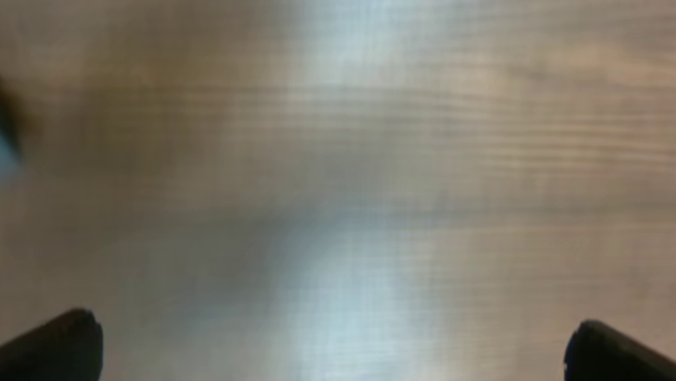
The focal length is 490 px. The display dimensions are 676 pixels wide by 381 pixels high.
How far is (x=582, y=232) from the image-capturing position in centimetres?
24.4

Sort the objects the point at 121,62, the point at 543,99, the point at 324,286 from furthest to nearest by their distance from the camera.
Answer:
the point at 324,286 > the point at 543,99 > the point at 121,62

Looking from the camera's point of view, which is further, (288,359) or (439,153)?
(288,359)

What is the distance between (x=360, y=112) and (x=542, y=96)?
0.082m

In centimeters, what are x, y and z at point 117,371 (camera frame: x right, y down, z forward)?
(-10.7, 8.8, 24.2)

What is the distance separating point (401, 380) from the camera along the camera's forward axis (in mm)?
263

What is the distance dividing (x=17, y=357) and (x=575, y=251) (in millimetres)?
241

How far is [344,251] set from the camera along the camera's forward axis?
9.19 inches

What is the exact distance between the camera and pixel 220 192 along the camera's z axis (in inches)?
8.54

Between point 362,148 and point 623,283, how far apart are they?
0.522 ft

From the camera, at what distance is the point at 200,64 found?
197mm

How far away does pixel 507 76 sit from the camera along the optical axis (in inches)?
8.38

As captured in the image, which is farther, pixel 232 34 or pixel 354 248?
pixel 354 248

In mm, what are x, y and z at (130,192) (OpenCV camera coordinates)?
(-90, 1, 212)

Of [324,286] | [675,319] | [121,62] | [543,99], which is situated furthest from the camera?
[675,319]

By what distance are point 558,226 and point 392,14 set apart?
0.431 feet

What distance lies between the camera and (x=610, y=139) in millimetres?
229

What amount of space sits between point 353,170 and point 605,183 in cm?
12.4

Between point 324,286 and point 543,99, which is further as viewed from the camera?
point 324,286

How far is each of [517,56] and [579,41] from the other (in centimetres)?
2.9

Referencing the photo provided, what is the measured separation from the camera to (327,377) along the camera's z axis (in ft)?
0.843

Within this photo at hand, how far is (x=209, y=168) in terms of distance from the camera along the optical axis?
0.213 metres

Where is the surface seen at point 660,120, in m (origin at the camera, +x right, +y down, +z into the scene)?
(0.152, -0.033, 0.228)
